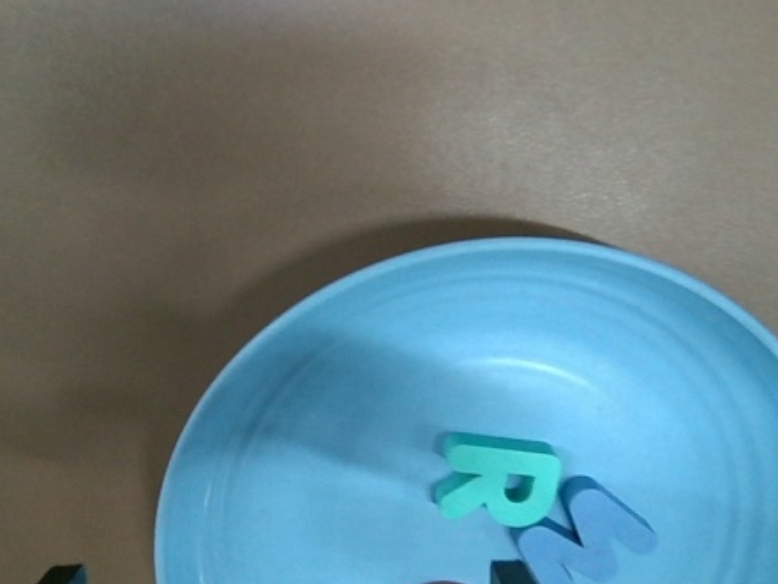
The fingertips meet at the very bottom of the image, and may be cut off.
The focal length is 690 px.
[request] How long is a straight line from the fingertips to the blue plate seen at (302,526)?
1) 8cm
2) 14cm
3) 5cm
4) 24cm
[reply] 3) 5cm
